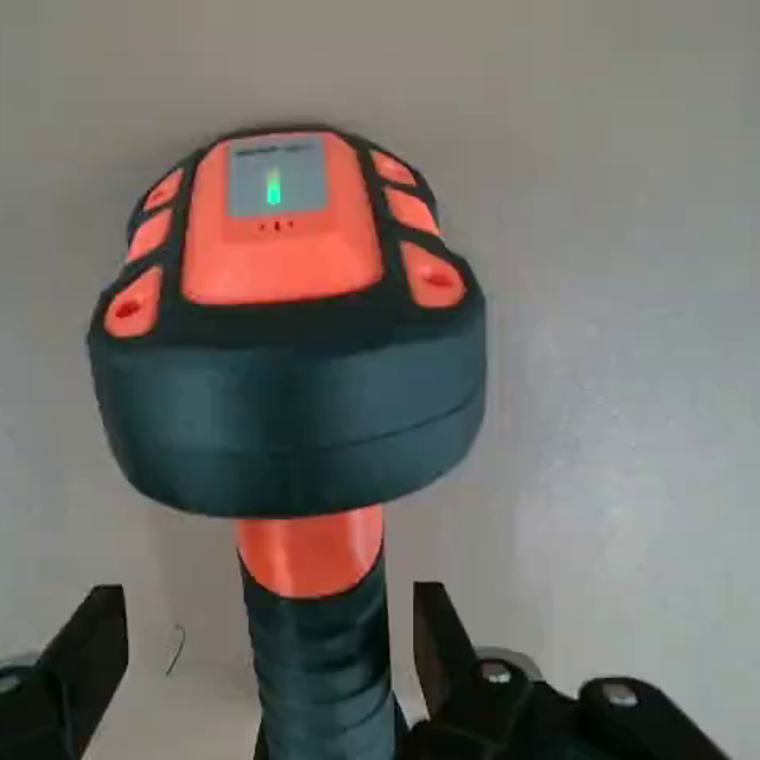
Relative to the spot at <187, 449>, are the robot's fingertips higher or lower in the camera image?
lower
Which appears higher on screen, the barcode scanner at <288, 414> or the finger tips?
the barcode scanner at <288, 414>
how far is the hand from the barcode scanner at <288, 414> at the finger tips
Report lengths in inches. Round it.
3 inches
